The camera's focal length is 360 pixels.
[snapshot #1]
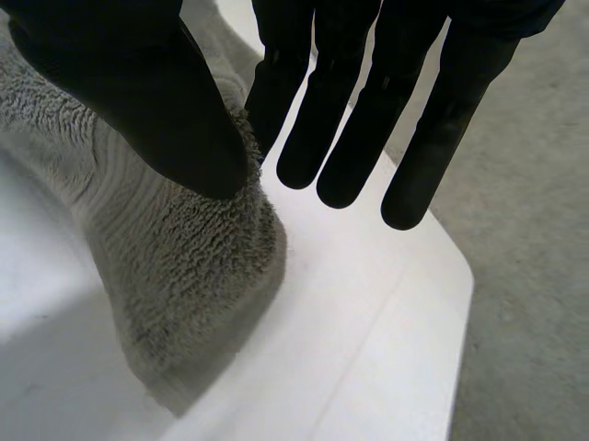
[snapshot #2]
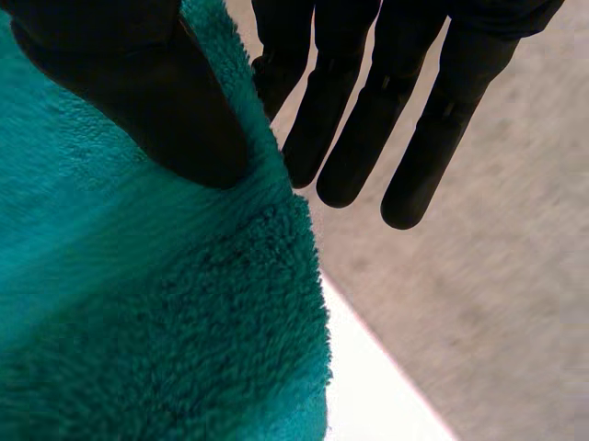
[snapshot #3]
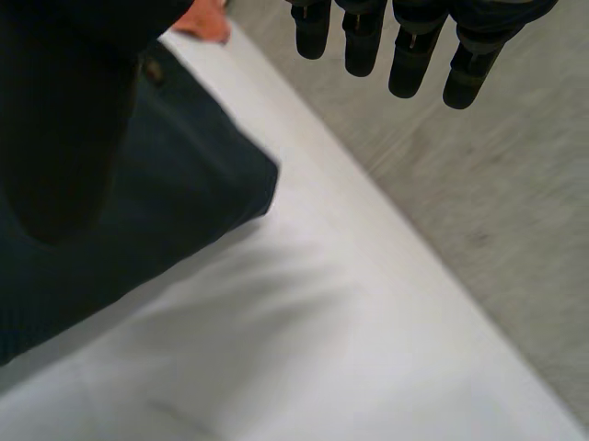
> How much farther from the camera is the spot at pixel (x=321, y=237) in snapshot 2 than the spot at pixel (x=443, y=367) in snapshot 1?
0.317 m
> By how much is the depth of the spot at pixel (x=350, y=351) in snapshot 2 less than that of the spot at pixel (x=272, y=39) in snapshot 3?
0.231 m
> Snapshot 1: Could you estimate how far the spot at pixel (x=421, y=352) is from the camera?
0.389 m
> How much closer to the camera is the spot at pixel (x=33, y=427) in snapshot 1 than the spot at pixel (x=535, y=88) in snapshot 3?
0.346 m
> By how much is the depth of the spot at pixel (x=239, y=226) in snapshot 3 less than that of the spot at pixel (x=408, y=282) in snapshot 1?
0.150 m
